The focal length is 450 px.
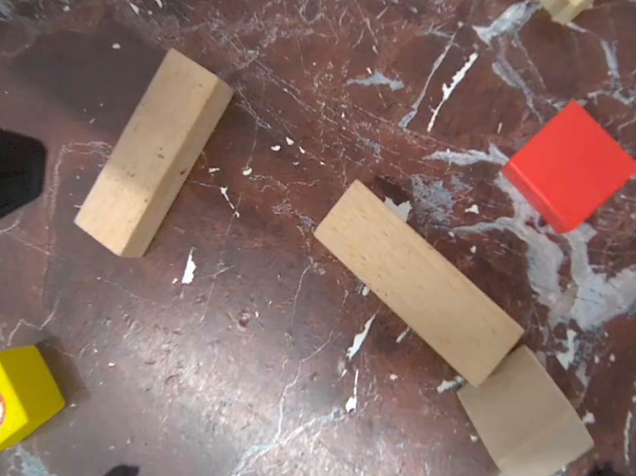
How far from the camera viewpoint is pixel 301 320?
179mm

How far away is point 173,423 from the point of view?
190 millimetres

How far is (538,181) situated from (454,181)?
0.03 metres

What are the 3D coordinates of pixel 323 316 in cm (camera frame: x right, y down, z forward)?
(0.3, 2.9, 17.7)

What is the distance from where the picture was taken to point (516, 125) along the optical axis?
0.16 m

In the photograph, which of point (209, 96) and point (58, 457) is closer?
point (209, 96)

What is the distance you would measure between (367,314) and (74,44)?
0.17 metres

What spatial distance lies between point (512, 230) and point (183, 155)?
0.13 meters

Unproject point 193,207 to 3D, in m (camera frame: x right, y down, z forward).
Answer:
(-0.050, -0.012, 0.192)

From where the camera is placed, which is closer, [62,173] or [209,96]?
[209,96]

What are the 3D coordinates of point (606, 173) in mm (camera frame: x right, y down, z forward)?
(95, -20, 141)

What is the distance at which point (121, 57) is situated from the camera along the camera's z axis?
0.667 ft

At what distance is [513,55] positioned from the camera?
0.538ft

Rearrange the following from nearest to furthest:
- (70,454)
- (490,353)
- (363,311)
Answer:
1. (490,353)
2. (363,311)
3. (70,454)

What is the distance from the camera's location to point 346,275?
6.93 inches

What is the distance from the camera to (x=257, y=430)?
18.1 centimetres

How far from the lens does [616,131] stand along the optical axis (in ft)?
0.51

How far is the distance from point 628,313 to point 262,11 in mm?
177

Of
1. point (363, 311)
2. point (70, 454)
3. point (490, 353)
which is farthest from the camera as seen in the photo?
point (70, 454)

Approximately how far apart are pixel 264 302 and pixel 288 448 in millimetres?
53

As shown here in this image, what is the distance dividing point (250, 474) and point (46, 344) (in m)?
0.10

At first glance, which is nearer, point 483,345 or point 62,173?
point 483,345

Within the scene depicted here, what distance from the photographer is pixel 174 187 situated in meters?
0.19
